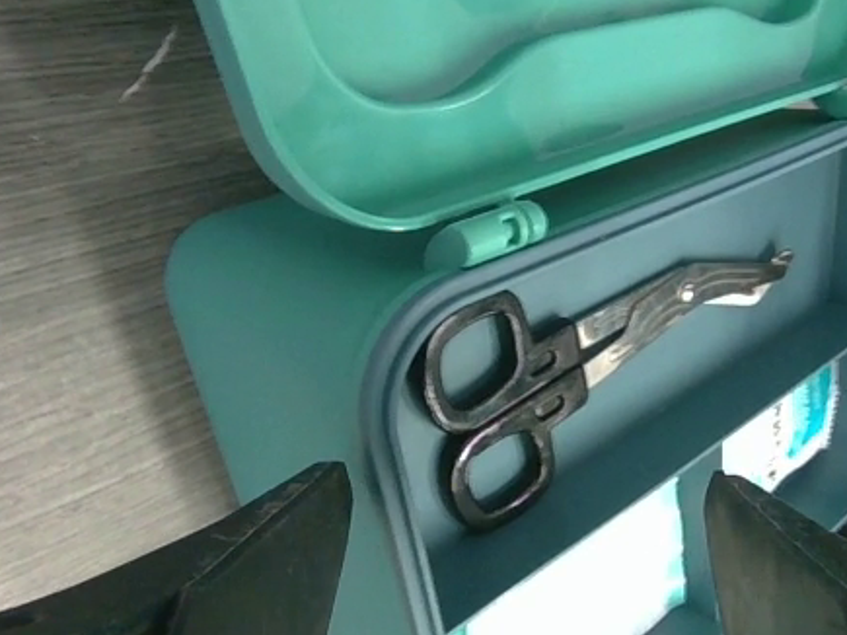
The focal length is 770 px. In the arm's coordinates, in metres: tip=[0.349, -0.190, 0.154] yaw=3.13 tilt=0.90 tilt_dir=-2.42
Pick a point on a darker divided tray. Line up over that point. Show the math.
Darker divided tray: at (643, 425)
Spot straight below the gripper: (429, 434)
Error right in the image ≈ 0.076 m
Error up in the image ≈ -0.018 m
Image right, in the arm's axes = (cos(yaw), sin(yaw)) = (cos(3.13), sin(3.13)) = (-1.000, 0.012)
Image up, in the arm's axes = (-sin(yaw), cos(yaw)) = (-0.012, -1.000)
Move = error right × image right + error up × image up = 0.076 × (-1.000, 0.012) + (-0.018) × (-0.012, -1.000) = (-0.076, 0.019) m
Goal = tip + move = (0.349, -0.190) + (-0.076, 0.019) = (0.273, -0.171) m
Length of the move = √((-0.076)² + 0.019²) = 0.078 m
Lined up before the move (within 0.02 m)? 0.078 ≥ 0.02, so no
